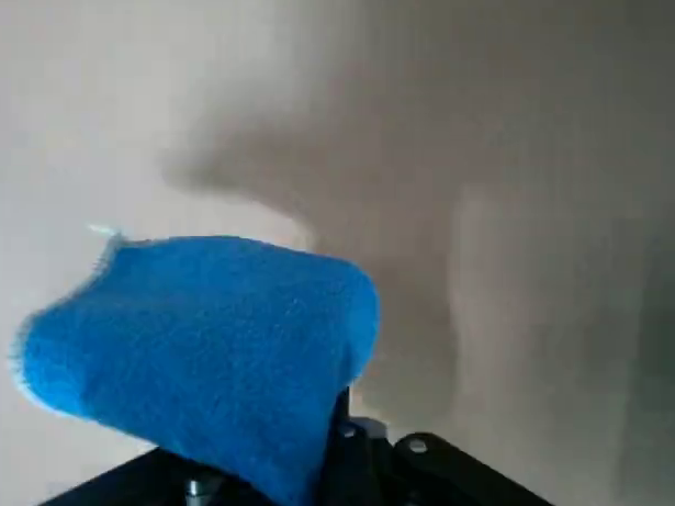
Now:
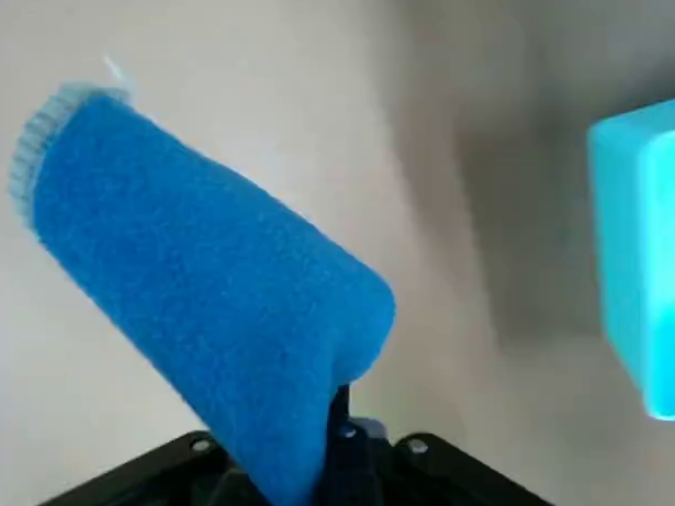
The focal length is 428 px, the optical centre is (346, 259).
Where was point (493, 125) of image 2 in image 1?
out of view
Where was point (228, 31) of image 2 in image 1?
[249, 20]
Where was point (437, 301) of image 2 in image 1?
[548, 459]
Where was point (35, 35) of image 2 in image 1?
out of view
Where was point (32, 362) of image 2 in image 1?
out of view
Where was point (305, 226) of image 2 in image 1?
moved
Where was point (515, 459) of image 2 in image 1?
out of view
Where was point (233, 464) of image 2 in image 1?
on the gripper
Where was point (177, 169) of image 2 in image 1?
moved
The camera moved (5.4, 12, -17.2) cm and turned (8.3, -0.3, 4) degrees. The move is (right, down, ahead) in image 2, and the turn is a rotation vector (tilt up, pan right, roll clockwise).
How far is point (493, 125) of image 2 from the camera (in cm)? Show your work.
Same point in image 1: out of view, so can't triangulate
Depth by eye ≈ 35.0 cm
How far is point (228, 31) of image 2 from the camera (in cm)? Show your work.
Same point in image 1: (249, 20)
Lens distortion: small
With the camera's turn undone = (249, 20) rotated by (-8.3, 0.3, -4) degrees = (244, 103)
Shift in y = 103 − 31 = 72 px
Pixels from centre = 103 − 259 = -156 px
Depth = (focal length × move down − pixels from centre × move ahead) ÷ shift = (428 × 12 − (-156) × (-17.2)) ÷ 72 = (5136 − 2683.2) ÷ 72 = 2452.8 ÷ 72 = 34.1 cm
